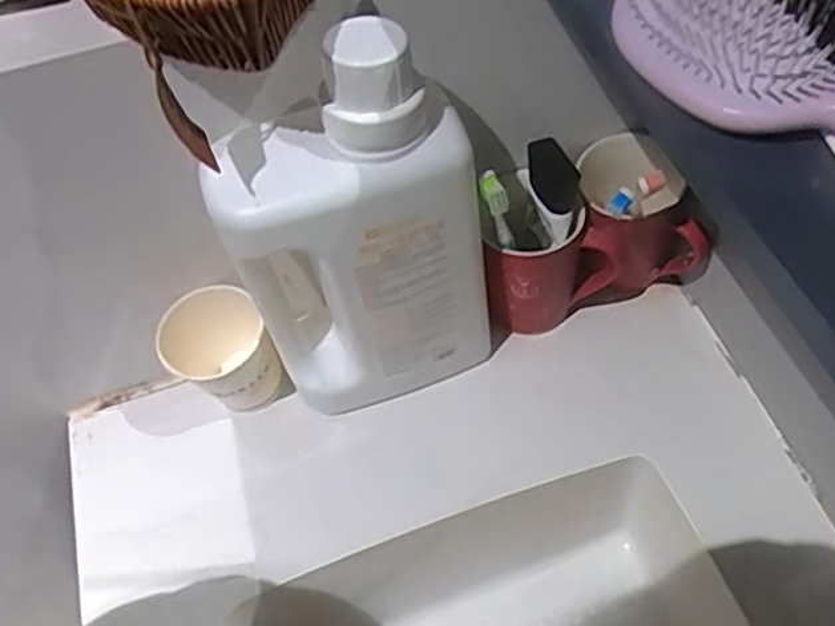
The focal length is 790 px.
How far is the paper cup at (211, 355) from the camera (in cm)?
58.8
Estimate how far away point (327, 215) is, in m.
0.482
